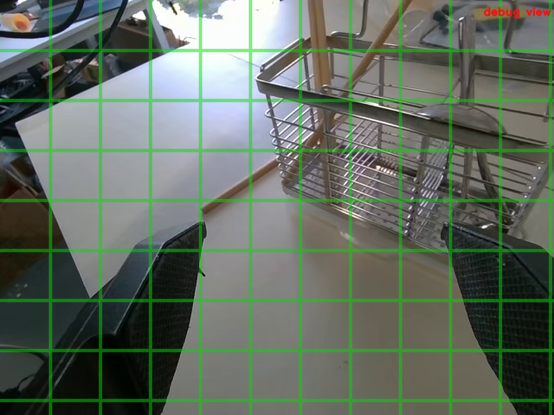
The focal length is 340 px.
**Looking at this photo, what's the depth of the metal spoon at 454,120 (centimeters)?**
around 18.4 cm

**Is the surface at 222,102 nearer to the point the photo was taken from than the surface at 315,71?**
no

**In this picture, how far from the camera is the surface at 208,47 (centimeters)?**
around 71.7 cm

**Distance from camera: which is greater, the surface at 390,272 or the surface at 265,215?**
the surface at 265,215

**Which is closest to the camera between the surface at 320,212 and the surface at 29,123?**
the surface at 320,212

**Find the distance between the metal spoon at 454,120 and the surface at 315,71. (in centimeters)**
around 16.2 cm

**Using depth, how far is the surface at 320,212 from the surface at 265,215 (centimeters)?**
around 5.8 cm

